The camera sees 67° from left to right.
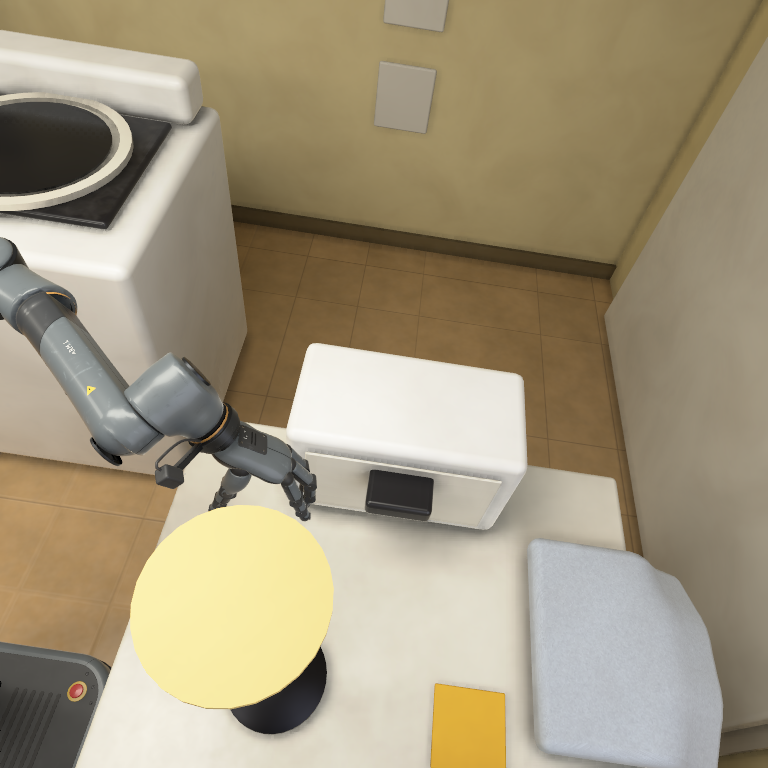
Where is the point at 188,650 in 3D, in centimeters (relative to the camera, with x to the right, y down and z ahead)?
(-16.7, 22.8, 49.4)

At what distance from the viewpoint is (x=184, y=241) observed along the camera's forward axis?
1662 mm

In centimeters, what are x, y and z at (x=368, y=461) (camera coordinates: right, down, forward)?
(-2.8, 14.0, 104.0)

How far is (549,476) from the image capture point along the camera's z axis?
133.7 centimetres

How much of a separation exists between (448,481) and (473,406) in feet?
0.486

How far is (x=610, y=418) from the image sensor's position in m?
2.542

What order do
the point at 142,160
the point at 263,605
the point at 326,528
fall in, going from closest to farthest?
the point at 263,605, the point at 326,528, the point at 142,160

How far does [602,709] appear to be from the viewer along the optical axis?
100.5 centimetres

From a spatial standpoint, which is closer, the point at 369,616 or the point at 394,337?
the point at 369,616

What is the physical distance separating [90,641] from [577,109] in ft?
8.823

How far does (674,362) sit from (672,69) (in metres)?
1.161

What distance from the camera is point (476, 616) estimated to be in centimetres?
113.1

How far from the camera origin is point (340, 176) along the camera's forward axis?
281.0 centimetres

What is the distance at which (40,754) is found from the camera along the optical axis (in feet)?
4.672

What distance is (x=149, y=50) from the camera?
2.436 meters

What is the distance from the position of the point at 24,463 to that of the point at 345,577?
1600mm

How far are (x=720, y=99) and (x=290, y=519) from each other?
250.2 cm

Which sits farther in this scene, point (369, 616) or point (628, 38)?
point (628, 38)

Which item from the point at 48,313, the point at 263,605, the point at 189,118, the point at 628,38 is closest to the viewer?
the point at 263,605

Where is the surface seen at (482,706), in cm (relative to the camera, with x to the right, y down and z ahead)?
(17.6, 57.7, 103.2)

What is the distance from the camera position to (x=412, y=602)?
1135 mm

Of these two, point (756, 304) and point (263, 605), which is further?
point (756, 304)

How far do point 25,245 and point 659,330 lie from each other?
2159mm
